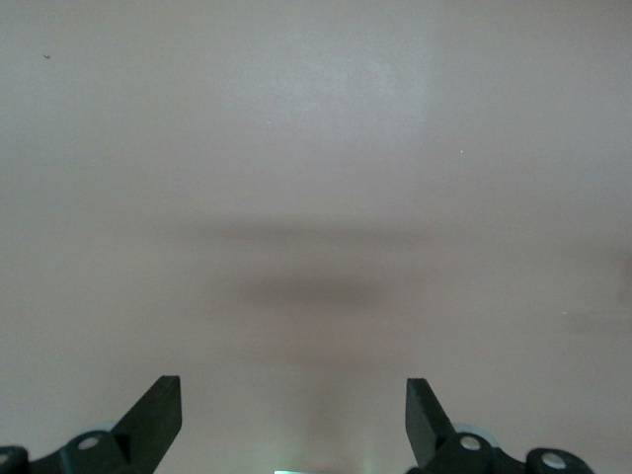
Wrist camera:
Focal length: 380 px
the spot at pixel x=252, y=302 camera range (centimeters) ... 59.8
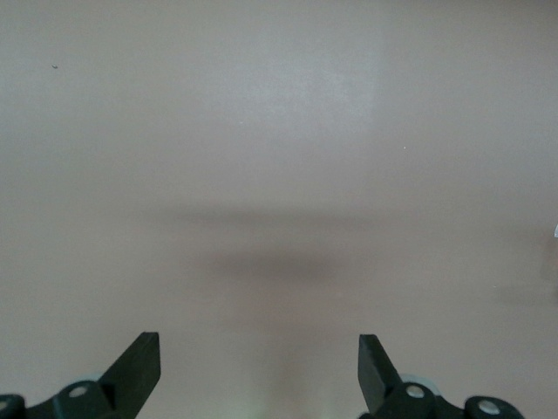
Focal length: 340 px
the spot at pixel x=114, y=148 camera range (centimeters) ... 57.2
